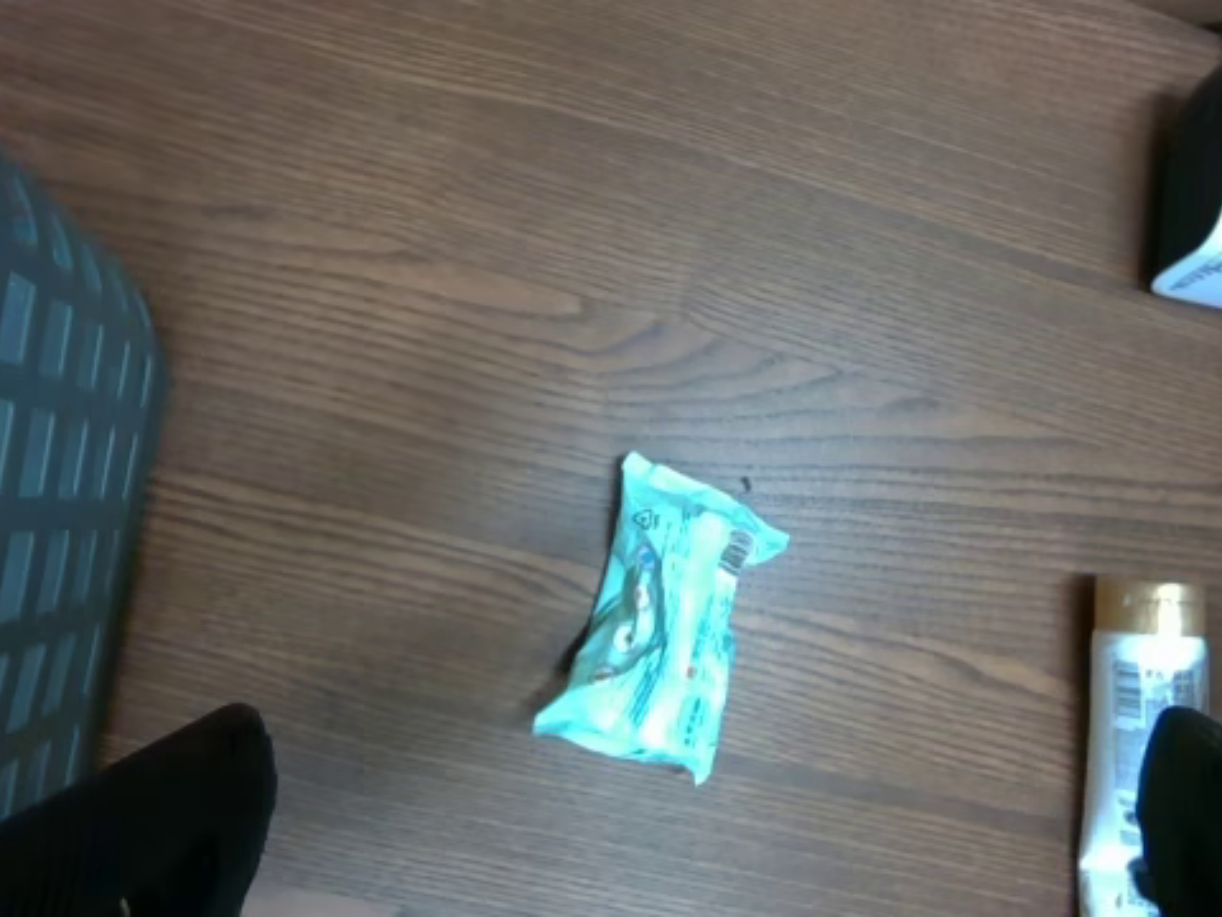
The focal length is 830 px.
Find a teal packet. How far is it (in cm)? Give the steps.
Position in the image: (635, 711)
Edges: (619, 757), (711, 486)
Apparent size = sqrt((711 - 619)**2 + (757 - 486)**2) = 286 px
Actual size ~ 12.4 cm
Depth = focal length * actual size / apparent size = 830 * 12.4 / 286 = 36.0 cm
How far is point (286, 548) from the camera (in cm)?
35.9
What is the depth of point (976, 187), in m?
0.436
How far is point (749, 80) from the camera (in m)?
0.418
